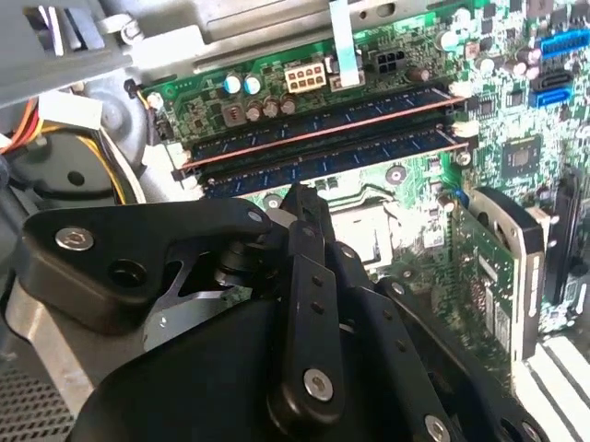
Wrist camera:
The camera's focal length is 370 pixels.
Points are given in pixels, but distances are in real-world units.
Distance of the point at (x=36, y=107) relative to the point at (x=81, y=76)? Just about 4.4 centimeters.
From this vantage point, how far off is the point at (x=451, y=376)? Roughly 9.1 centimeters from the viewpoint.
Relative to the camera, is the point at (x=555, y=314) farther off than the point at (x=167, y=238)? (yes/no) Yes.
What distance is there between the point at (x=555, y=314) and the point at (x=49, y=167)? Around 36.4 centimeters.
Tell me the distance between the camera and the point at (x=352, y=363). Roughly 7.9 centimeters from the viewpoint.
